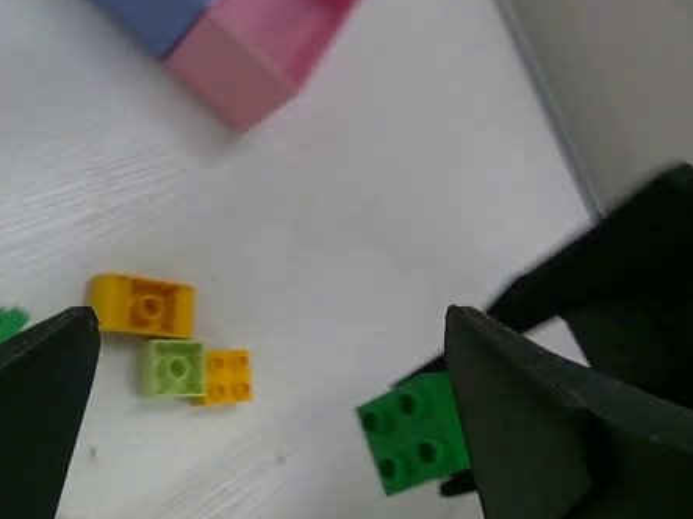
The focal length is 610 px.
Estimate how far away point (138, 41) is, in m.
0.399
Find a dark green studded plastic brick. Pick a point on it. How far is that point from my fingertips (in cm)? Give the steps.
Where the fingertips would meet: at (266, 319), depth: about 14.9 cm
Dark green studded plastic brick: at (413, 432), depth: about 20.1 cm
Forward = object depth - fingertip depth = 20.1 - 14.9 = 5.2 cm
Right of the fingertips: about 4.6 cm
Down from the fingertips: about 4.3 cm
Distance = sqrt(forward^2 + right^2 + down^2) = sqrt(5.2^2 + 4.6^2 + 4.3^2) = 8.2 cm
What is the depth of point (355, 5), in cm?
42.0
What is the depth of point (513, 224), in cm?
58.1
